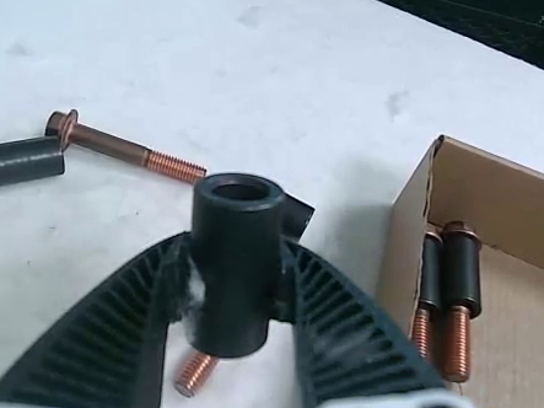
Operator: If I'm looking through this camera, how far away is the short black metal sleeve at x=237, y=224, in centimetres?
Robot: 11.7 cm.
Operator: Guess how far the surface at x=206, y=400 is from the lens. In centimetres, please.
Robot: 20.3 cm.
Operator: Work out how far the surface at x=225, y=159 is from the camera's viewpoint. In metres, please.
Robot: 0.278 m.
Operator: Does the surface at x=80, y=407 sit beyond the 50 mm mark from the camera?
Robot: Yes.
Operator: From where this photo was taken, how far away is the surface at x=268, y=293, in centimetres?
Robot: 12.8 cm.
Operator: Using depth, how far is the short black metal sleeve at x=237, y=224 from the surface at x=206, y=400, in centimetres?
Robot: 10.9 cm.
